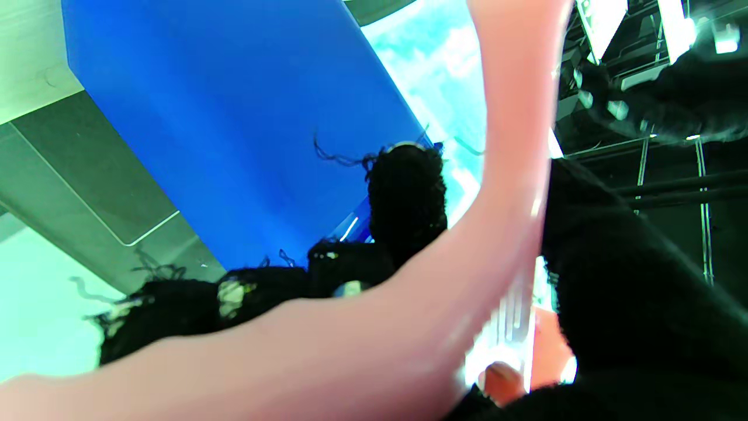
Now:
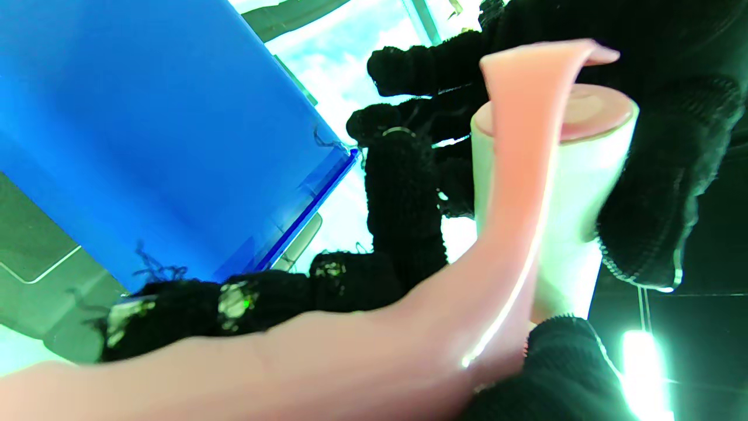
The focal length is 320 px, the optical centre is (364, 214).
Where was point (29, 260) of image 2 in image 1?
[129, 225]
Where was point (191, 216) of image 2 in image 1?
[298, 192]
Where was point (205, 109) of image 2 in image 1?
[314, 93]
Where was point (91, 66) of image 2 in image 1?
[227, 46]
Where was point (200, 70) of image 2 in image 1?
[312, 56]
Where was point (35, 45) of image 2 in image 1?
[185, 23]
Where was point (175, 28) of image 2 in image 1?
[294, 14]
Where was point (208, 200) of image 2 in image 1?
[313, 179]
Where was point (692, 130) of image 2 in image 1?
moved
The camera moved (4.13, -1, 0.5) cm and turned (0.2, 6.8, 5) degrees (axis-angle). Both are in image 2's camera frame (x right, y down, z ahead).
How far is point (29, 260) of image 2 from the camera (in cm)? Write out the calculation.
In image 1: (129, 225)
Lens distortion: too large to triangulate
Depth by eye ≈ 35.0 cm
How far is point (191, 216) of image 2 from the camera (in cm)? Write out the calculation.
In image 1: (298, 192)
Lens distortion: small
Without the rotation = (298, 192) rotated by (-0.2, -6.8, -5) degrees = (256, 200)
Disparity in x = 256 - 191 = 65 px
Pixels from centre = 256 - 364 = -108 px
Depth = (focal length · move right - pixels from centre · move ahead) / disparity = (320 · 4.13 - (-108) · 0.5) / 65 = (1321.6 - (-54)) / 65 = 1375.6 / 65 = 21.2 cm
